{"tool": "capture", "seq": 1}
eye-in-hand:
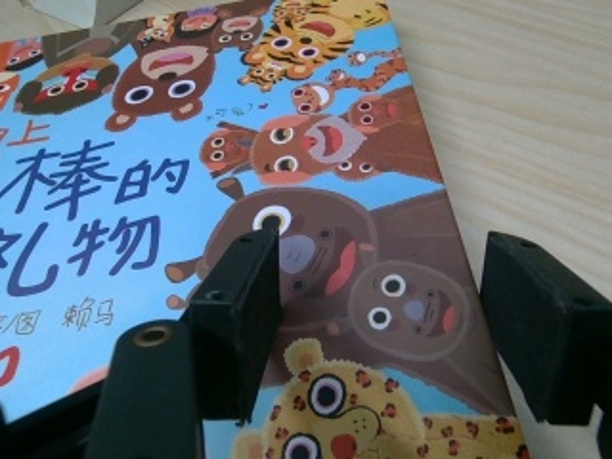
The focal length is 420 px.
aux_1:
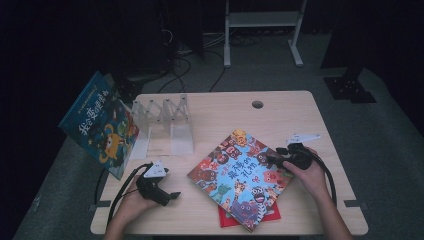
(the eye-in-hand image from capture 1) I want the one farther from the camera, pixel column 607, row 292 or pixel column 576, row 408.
Pixel column 607, row 292.
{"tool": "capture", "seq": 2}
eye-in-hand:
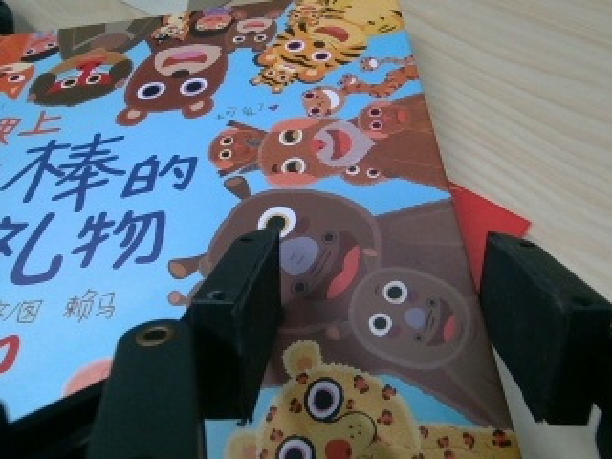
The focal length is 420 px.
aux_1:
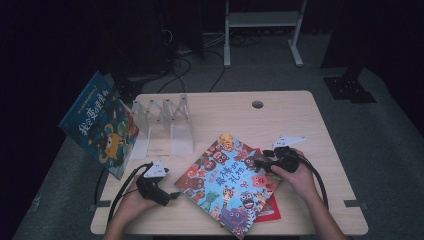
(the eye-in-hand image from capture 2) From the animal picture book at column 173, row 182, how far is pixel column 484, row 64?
Around 158 millimeters.
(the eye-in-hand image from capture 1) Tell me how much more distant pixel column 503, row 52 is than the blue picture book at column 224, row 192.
Around 55 millimeters.
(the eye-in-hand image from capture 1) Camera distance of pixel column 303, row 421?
Around 93 millimeters.
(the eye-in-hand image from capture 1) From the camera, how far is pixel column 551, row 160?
Around 152 millimeters.
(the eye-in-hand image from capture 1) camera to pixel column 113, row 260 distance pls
Around 129 millimeters.
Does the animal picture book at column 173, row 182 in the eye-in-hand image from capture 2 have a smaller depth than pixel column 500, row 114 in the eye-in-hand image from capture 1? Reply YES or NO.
YES.
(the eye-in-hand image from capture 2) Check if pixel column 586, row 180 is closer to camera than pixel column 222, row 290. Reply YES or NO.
NO.
